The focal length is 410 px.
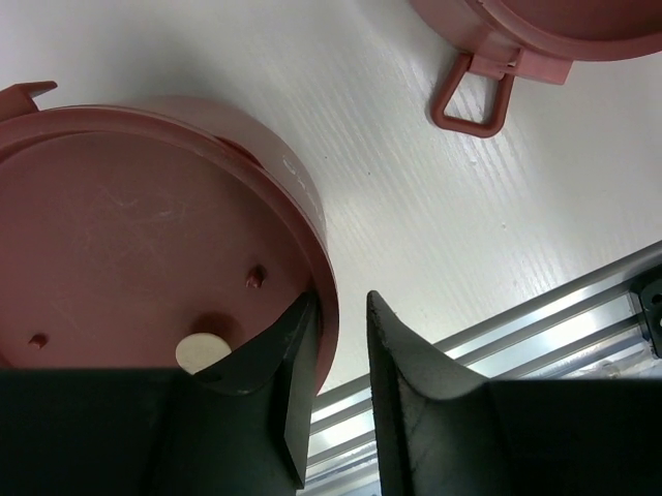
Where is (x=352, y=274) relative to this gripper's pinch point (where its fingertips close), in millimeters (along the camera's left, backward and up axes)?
(-9, -102, 3)

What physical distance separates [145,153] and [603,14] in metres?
0.162

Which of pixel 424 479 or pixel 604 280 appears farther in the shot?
pixel 604 280

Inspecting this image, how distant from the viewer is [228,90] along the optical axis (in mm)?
204

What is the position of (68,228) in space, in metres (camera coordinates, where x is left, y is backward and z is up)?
(0.090, -0.134, 0.007)

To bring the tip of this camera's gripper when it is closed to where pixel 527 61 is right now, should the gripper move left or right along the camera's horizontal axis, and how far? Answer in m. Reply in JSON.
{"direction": "right", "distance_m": 0.068}

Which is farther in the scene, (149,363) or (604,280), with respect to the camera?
(604,280)

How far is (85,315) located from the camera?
150 millimetres

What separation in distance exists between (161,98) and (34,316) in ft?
0.375

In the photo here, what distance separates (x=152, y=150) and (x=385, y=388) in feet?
0.325

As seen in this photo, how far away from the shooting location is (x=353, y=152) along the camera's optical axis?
0.220 meters

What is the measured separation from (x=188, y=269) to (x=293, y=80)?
0.114 metres

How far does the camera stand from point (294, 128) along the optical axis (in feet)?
0.700

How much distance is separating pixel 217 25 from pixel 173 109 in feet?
0.191

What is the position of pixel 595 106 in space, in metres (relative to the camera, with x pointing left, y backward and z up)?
(-0.139, -0.214, 0.076)

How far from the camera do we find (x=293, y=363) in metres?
0.083

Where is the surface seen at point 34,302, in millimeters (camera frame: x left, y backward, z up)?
(111, -146, -20)

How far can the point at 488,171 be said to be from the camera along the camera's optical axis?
0.226 meters

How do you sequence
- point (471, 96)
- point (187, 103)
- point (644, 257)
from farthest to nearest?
point (644, 257) → point (471, 96) → point (187, 103)

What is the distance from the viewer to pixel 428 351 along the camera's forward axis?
0.295ft

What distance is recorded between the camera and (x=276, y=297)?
0.152 m

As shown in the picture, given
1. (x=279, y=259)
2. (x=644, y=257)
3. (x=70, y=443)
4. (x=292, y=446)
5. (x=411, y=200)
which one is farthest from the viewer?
(x=644, y=257)

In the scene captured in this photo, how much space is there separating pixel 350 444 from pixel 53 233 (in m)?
0.259

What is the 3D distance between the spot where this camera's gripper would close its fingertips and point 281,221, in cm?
3.7

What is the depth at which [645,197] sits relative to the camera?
236 millimetres

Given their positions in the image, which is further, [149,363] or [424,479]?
[149,363]

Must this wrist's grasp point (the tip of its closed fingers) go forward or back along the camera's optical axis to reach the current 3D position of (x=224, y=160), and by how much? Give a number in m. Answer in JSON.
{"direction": "back", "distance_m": 0.026}
